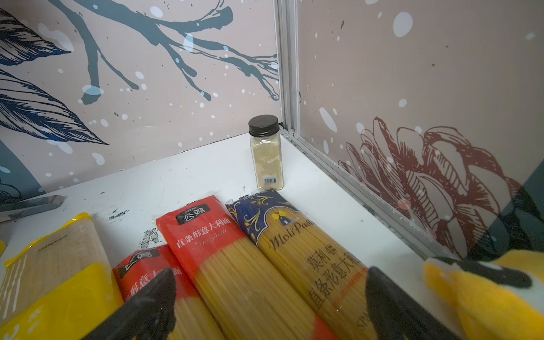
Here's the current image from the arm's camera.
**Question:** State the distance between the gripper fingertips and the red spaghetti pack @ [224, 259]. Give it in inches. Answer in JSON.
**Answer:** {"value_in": 4.3}

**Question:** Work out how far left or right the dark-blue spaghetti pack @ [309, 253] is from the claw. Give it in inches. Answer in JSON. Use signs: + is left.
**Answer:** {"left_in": -1.5}

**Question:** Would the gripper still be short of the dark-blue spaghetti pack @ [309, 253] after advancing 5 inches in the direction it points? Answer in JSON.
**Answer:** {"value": false}

